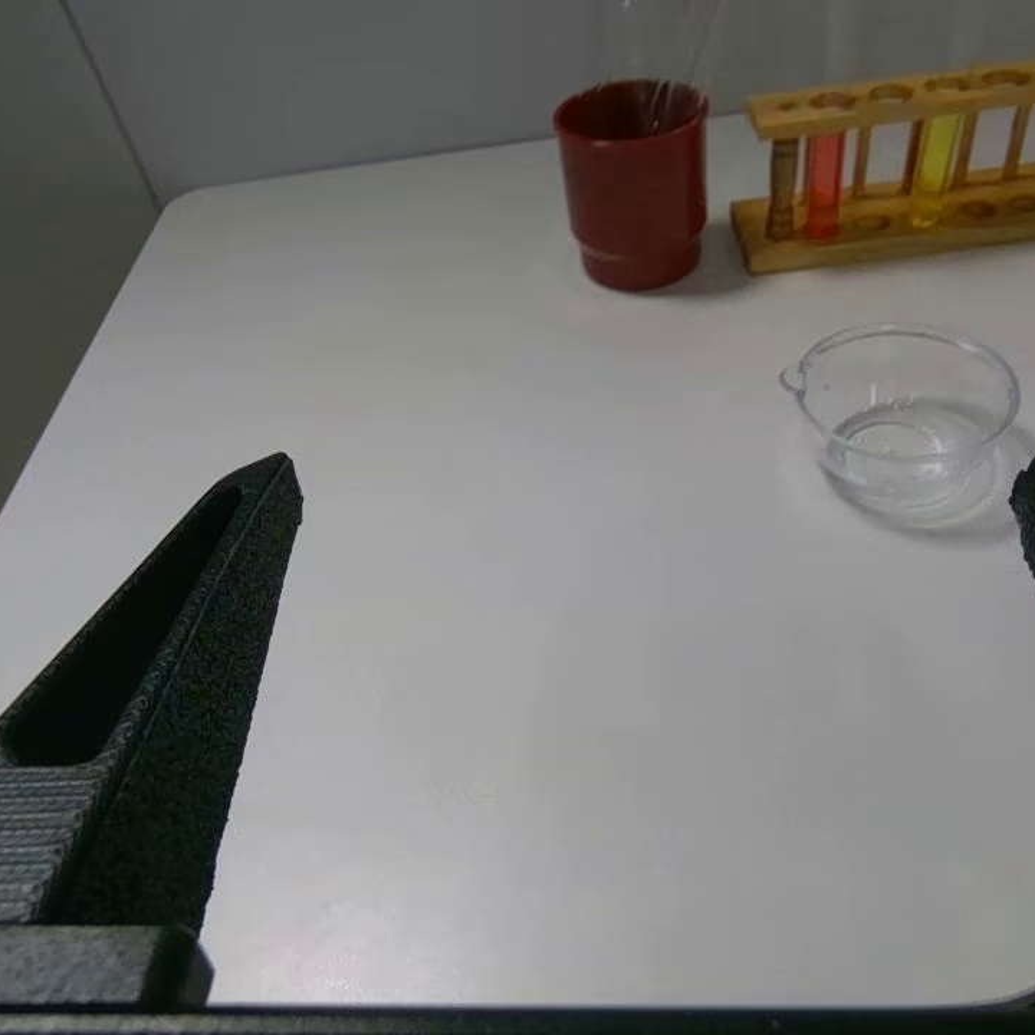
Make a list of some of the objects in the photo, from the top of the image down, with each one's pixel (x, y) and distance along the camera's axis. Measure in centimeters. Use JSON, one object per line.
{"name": "test tube", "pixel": [825, 151], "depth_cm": 49.1}
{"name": "test tube", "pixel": [935, 164], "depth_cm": 49.7}
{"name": "red cup", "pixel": [636, 197], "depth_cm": 47.9}
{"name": "clear glass dish", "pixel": [902, 416], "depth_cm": 41.7}

